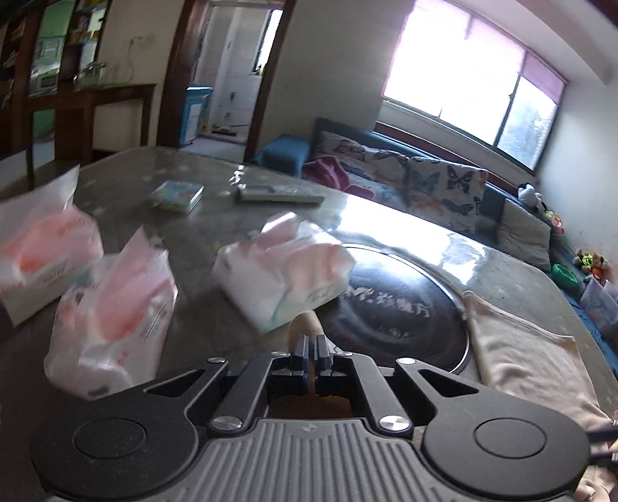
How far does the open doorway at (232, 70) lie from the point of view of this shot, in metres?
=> Roughly 3.299 metres.
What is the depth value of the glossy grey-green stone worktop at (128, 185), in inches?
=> 15.5 inches.
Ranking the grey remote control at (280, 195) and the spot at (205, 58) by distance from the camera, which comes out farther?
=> Probably the spot at (205, 58).
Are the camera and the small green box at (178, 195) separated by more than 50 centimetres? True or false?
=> False
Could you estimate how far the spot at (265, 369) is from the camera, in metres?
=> Approximately 0.094 metres.
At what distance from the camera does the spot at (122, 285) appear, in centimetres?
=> That's 16.3 centimetres.
